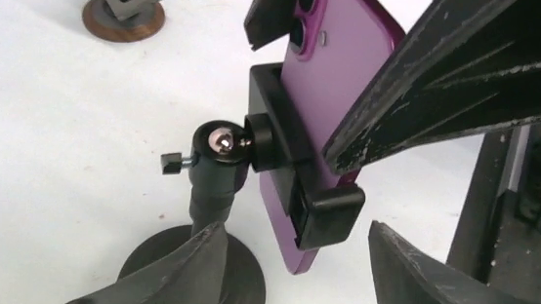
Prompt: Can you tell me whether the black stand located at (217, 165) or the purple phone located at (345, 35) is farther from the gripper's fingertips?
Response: the purple phone

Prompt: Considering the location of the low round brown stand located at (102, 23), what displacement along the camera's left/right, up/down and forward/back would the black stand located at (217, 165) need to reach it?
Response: 195 mm left, then 174 mm up, then 267 mm forward

